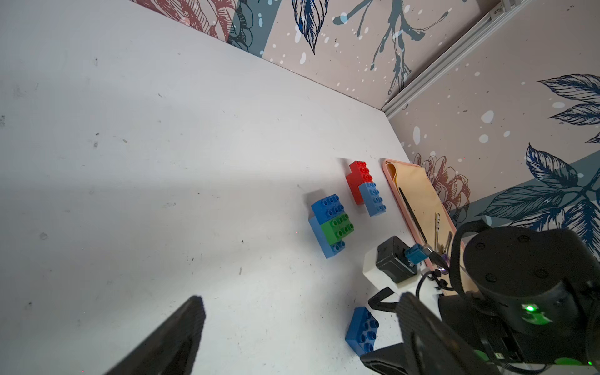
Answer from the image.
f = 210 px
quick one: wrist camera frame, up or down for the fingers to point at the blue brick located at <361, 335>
Down.
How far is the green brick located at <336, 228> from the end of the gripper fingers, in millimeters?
232 mm.
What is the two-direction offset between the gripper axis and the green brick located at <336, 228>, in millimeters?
Right: 57 mm / down: 114 mm.
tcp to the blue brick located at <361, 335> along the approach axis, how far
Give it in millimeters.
102 mm.
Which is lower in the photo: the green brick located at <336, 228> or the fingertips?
The fingertips.
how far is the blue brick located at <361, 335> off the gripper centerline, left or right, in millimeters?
Right: 83 mm.
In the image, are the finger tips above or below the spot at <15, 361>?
Above.
